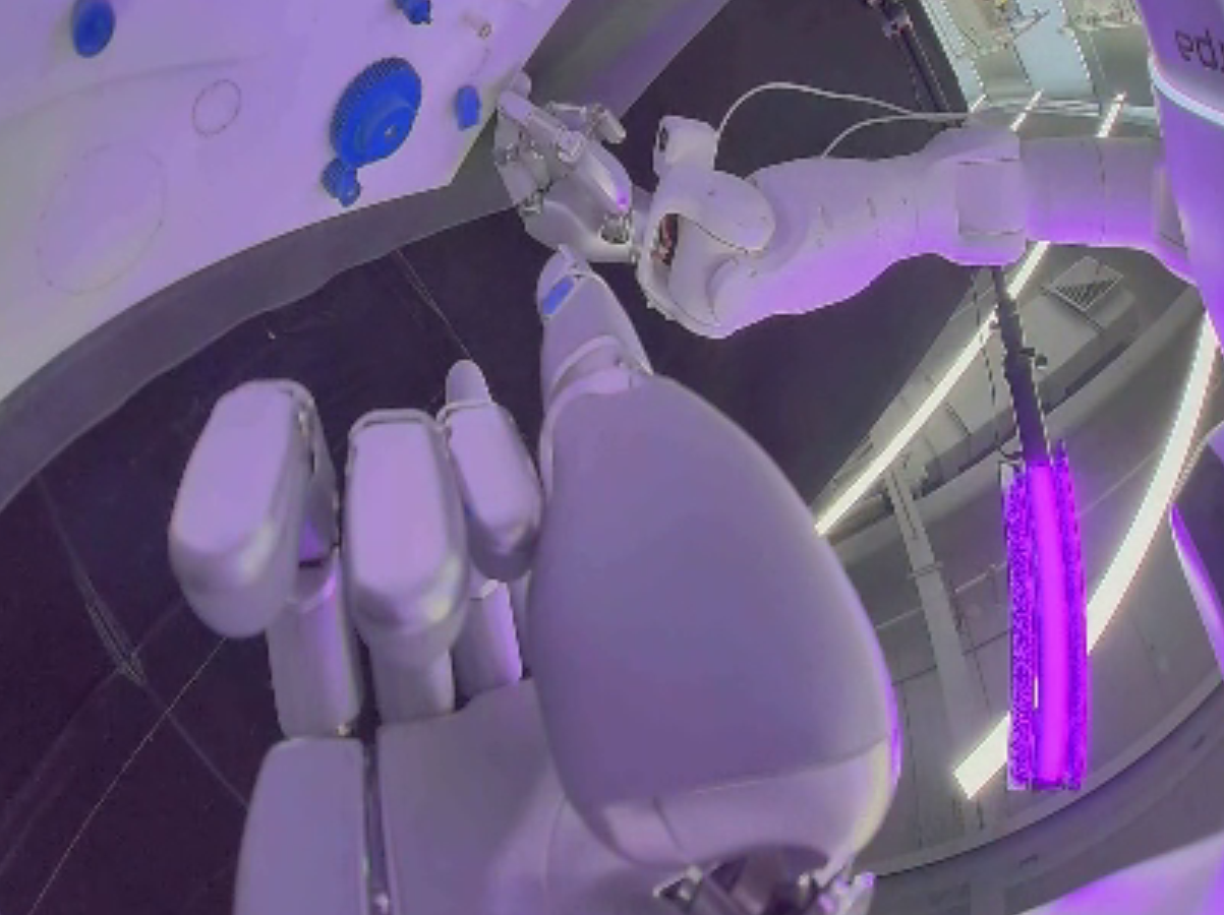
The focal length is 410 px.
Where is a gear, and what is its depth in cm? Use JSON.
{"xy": [376, 105], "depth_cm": 18.6}
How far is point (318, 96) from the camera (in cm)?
16.0
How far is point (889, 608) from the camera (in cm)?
218.3
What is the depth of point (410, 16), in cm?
15.5
